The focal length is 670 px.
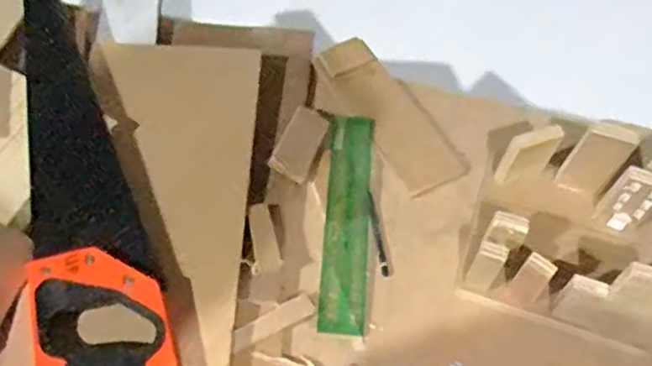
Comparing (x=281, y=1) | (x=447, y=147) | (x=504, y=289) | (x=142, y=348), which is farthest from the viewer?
(x=281, y=1)

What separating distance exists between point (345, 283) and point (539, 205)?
0.701 feet

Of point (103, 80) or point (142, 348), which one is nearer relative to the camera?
point (142, 348)

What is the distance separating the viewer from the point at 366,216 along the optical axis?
0.660 metres

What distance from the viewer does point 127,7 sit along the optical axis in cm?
75.2

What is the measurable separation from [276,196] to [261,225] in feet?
0.119

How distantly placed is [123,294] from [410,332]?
0.258 metres

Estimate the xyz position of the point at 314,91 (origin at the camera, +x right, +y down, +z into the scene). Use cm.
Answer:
(-1.3, -10.3, 74.9)

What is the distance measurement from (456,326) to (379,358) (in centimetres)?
7.9

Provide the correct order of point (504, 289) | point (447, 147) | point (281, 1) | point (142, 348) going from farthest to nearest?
1. point (281, 1)
2. point (447, 147)
3. point (504, 289)
4. point (142, 348)

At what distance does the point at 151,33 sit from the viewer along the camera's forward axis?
0.760m

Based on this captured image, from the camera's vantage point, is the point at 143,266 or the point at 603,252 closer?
the point at 143,266

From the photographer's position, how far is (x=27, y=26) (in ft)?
2.247

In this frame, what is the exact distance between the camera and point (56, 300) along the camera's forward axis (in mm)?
563

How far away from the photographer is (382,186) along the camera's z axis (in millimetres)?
688

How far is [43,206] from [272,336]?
9.27 inches

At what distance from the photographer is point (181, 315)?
579 mm

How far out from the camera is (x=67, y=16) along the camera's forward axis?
2.368ft

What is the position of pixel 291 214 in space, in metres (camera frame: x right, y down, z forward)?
(-0.034, 0.031, 0.652)

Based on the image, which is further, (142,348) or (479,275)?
(479,275)

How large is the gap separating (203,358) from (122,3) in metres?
0.416

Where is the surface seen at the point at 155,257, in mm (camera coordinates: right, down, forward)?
(-150, 65, 586)

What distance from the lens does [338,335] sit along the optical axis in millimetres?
608
